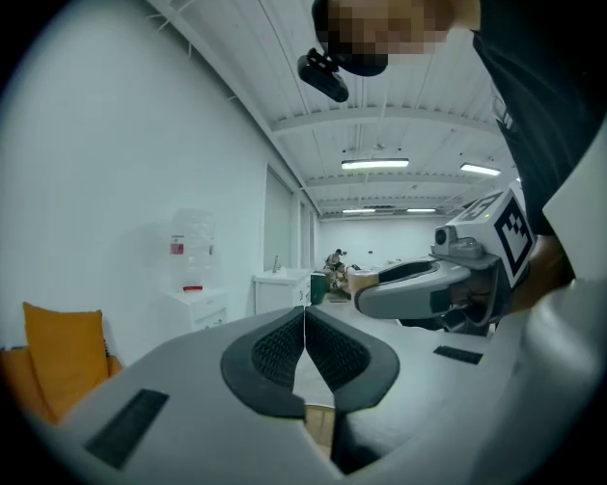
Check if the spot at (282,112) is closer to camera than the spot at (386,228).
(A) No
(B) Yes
B

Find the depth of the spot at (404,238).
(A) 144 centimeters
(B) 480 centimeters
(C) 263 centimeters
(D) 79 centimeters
B

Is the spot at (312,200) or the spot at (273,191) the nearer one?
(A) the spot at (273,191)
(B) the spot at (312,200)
A

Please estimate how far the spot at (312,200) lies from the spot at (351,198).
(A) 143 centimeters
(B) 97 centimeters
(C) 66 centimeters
A

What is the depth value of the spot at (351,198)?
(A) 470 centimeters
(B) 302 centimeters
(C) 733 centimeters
A

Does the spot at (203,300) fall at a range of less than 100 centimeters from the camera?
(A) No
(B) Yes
B

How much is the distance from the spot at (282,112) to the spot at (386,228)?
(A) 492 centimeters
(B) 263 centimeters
A

